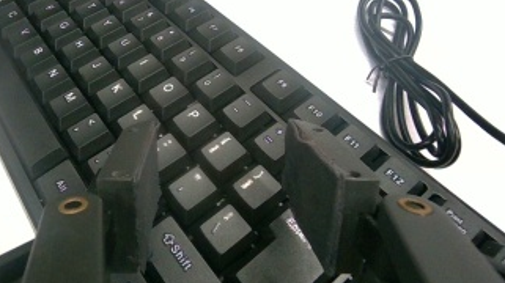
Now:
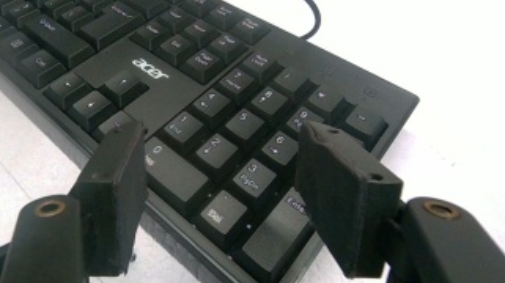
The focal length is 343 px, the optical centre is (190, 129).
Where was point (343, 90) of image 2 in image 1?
out of view
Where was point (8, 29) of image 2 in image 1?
hidden
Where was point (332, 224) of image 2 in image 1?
on the gripper
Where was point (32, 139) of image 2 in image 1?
out of view
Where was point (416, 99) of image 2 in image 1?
out of view
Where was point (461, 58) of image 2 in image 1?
out of view
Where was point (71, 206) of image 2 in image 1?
on the gripper
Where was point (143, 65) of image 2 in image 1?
out of view
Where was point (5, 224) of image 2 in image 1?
out of view
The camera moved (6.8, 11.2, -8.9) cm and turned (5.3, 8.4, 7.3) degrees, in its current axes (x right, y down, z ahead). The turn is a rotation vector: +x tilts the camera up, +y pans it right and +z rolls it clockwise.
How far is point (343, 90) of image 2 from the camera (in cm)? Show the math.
Match in image 1: out of view, so can't triangulate
Depth by eye ≈ 16.7 cm
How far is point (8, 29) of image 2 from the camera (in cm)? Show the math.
Match in image 1: hidden, so can't triangulate
Depth by eye ≈ 19.5 cm
